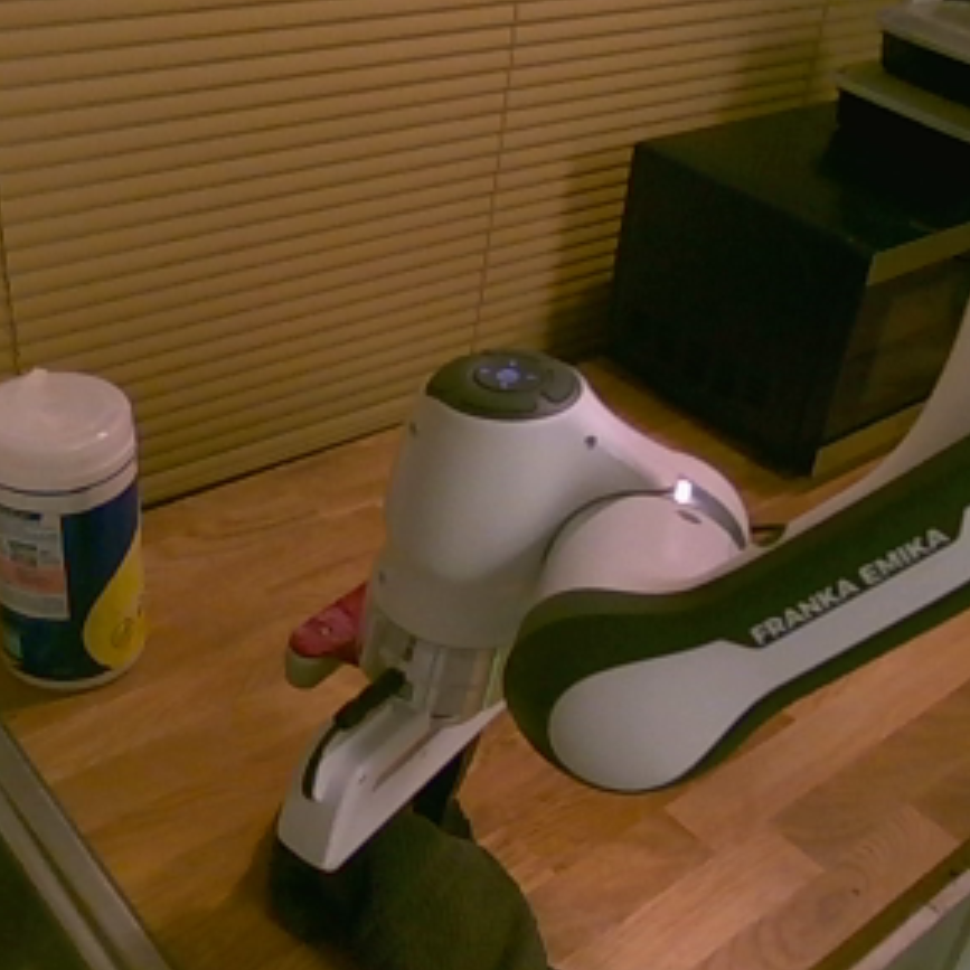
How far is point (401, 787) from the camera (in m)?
0.706
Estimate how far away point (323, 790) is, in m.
0.659
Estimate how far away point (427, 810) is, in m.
0.837
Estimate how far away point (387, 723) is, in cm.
67.0
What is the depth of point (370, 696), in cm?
66.0
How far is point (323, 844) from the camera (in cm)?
67.1
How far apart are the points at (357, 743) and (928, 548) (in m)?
0.291
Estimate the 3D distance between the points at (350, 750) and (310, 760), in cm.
2.2
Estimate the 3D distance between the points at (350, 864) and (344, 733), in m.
0.131
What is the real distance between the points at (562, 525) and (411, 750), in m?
0.156
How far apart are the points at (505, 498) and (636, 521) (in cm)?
5.9
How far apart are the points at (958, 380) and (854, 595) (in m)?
0.091
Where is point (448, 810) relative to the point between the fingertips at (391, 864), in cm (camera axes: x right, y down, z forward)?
3.5, -3.0, 1.1
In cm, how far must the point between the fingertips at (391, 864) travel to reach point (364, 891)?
5.4
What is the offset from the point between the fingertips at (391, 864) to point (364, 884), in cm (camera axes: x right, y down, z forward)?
-1.4, -0.5, -5.8
